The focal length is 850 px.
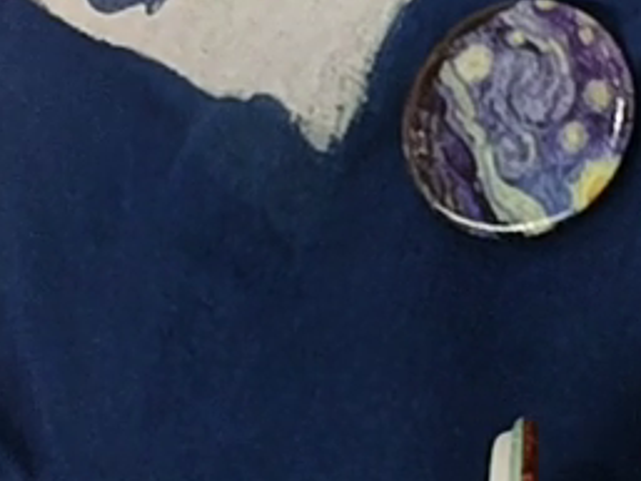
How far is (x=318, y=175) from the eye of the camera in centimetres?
17.2

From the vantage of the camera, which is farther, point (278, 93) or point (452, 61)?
point (278, 93)

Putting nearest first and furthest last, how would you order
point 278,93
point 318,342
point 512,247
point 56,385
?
point 512,247 → point 318,342 → point 278,93 → point 56,385

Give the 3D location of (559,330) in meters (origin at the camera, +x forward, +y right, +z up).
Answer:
(0.131, 0.038, -0.014)

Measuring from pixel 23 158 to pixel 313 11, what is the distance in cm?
11.3

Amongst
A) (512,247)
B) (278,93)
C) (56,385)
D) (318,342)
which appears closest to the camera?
(512,247)

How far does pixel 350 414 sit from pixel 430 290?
27 millimetres

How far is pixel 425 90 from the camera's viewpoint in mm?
155

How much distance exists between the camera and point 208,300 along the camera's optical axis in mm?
183

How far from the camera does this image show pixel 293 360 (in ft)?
0.535

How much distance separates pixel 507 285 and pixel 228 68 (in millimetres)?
95

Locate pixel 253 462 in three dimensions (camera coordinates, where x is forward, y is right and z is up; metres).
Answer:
(0.163, -0.014, -0.043)

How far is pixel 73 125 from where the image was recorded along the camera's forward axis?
23.8 cm

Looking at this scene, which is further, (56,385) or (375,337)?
(56,385)

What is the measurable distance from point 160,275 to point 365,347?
0.063m

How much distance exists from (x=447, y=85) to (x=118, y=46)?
0.389 ft

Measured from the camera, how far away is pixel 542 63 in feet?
0.466

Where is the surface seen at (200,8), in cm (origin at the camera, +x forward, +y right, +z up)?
(21.6, -3.2, 5.9)

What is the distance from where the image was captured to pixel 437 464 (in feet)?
0.451

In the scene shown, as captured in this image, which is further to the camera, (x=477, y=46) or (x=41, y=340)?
(x=41, y=340)

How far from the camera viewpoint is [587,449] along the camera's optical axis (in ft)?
0.402

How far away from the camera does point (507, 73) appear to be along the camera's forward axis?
146 millimetres

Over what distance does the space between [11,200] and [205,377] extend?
109mm
